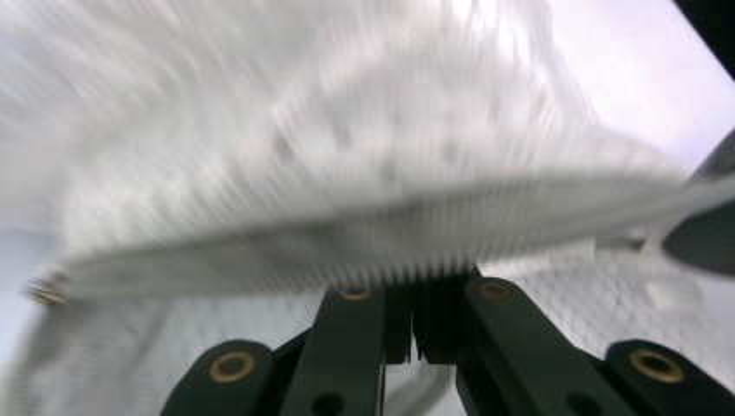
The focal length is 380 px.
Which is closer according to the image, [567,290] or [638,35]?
[567,290]

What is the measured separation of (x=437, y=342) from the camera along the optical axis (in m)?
0.079

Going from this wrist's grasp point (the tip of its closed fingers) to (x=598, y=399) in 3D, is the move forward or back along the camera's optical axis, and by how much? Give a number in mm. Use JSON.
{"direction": "back", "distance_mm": 67}

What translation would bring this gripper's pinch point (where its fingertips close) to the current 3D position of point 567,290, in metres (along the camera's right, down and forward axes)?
(0.092, 0.034, 0.077)

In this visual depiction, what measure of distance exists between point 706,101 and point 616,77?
92 millimetres

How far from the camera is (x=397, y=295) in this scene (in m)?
0.081

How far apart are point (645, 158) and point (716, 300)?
0.298ft

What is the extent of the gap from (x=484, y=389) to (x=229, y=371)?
4.4 cm

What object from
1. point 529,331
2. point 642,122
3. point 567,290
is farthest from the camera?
point 642,122

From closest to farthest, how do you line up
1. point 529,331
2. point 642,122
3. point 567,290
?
point 529,331 < point 567,290 < point 642,122

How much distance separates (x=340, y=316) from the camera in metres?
0.065

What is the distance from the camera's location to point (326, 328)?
61 millimetres

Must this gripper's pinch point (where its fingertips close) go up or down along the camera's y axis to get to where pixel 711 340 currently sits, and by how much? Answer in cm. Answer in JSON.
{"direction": "down", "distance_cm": 6.6}

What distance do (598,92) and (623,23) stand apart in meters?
0.078

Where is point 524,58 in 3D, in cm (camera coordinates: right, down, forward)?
(9.5, -9.1, 22.7)

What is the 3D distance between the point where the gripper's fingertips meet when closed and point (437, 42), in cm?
15.3

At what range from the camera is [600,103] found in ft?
0.753

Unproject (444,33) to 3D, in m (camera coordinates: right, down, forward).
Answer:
(0.045, -0.103, 0.221)

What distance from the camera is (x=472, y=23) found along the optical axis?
22.3 cm

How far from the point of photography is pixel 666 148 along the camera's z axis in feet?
0.787

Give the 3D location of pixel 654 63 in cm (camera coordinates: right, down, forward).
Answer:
(20.3, -10.3, 26.5)

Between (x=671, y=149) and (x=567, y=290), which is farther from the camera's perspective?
(x=671, y=149)

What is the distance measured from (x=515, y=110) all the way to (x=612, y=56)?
0.091 m

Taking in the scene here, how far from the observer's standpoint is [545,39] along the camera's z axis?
23.1 cm

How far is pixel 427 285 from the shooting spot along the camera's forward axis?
81 millimetres

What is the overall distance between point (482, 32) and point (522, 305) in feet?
0.669
